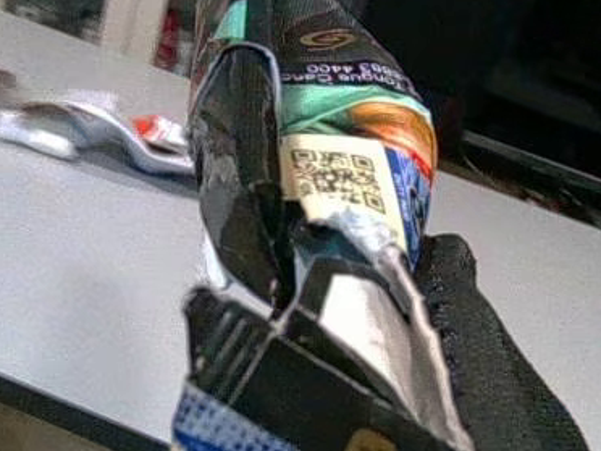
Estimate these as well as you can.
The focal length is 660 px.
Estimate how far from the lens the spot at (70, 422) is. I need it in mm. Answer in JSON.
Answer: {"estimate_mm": 308}
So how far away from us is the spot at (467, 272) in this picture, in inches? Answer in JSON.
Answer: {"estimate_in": 3.5}
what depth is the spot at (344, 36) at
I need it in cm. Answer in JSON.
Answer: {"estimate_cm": 11.3}
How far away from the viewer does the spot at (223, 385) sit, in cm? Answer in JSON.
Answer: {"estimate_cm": 6.8}
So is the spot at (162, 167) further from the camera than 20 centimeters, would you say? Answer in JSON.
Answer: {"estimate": true}
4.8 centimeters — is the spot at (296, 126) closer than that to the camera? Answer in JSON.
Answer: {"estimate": false}
